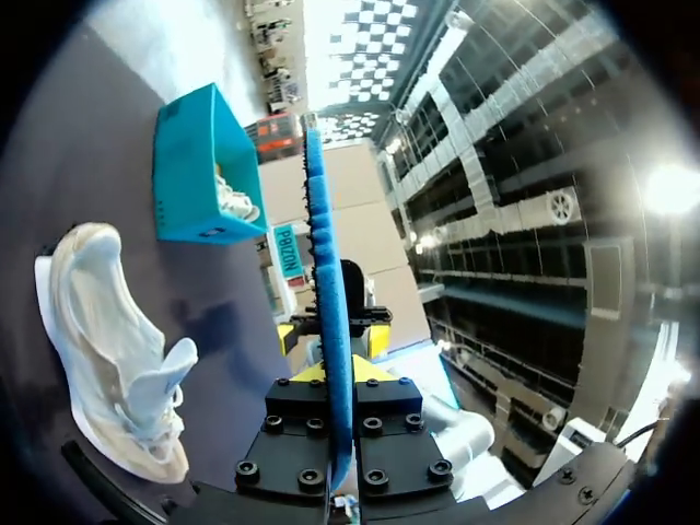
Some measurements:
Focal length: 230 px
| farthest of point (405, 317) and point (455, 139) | point (455, 139) |
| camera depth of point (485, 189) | 4.61 metres |
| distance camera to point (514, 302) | 4.44 metres |
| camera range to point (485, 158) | 4.51 metres |
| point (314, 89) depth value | 5.67 metres |
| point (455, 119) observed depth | 4.56 metres |
